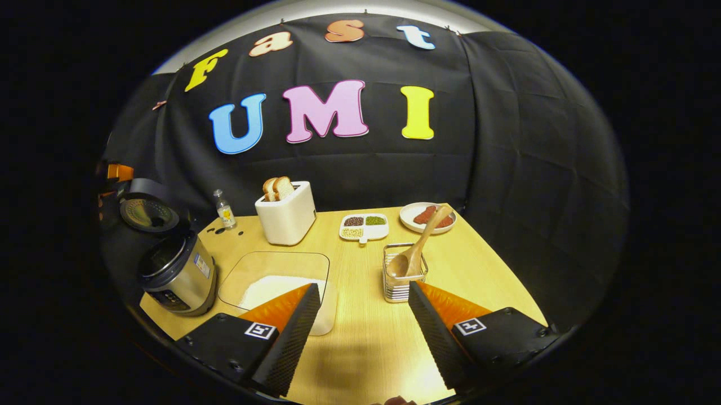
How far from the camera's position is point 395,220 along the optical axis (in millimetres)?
632

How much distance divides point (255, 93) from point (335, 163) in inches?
21.02

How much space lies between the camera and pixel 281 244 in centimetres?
53.2

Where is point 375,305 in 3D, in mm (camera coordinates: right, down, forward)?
(28, 220, 307)

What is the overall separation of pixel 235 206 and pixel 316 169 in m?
0.45

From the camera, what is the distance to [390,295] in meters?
0.30

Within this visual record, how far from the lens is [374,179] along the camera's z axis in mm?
813

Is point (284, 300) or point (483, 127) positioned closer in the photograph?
point (284, 300)

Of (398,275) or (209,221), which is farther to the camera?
(209,221)

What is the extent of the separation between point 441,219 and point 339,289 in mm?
268

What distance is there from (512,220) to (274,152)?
1.19 meters

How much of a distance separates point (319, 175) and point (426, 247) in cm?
54.2

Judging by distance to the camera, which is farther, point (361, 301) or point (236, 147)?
point (236, 147)

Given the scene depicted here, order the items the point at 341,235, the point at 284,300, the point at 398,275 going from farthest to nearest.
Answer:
1. the point at 341,235
2. the point at 398,275
3. the point at 284,300

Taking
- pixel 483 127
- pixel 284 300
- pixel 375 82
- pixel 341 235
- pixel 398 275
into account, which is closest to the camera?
pixel 284 300

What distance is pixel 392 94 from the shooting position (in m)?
0.66

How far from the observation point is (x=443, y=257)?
1.395 ft

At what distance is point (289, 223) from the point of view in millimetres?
497

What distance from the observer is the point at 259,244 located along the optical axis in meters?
0.53

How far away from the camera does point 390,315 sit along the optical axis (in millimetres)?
279

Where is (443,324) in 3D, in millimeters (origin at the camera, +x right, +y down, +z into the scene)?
(45, 74, 71)

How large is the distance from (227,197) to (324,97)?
26.92 inches

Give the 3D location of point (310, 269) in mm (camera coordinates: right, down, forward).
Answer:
(-113, 159, 373)
